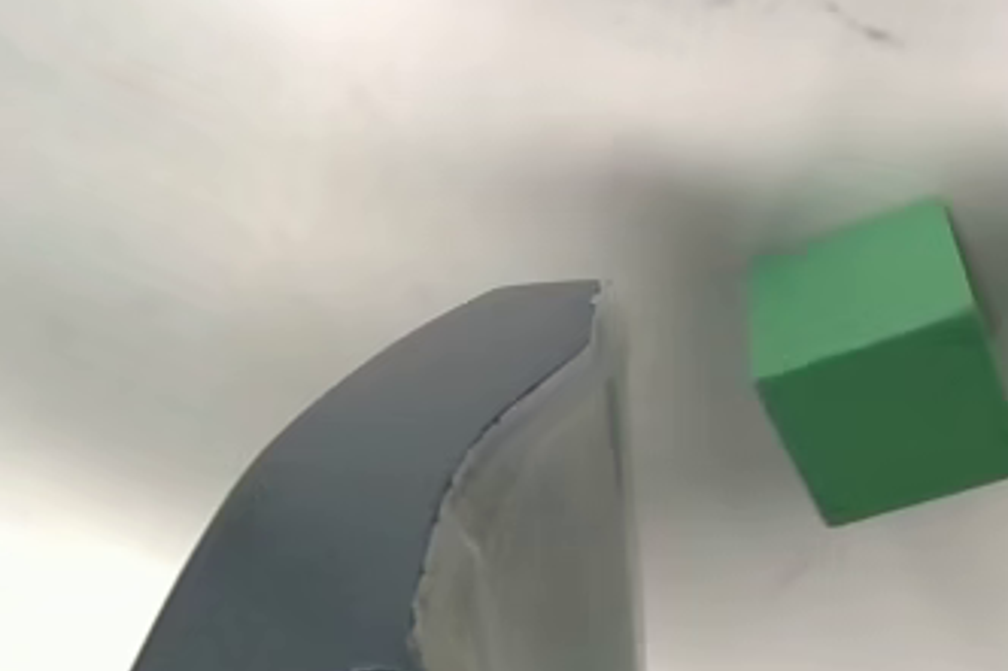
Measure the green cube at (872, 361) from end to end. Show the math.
Actual size ~ 5.4 cm
Edge pixels: (831, 235), (919, 503)
Size in the image = sqrt((919 - 831)**2 + (503 - 235)**2) = 282 px
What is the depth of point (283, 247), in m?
0.243
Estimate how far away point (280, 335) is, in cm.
25.7
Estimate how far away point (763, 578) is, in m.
0.294
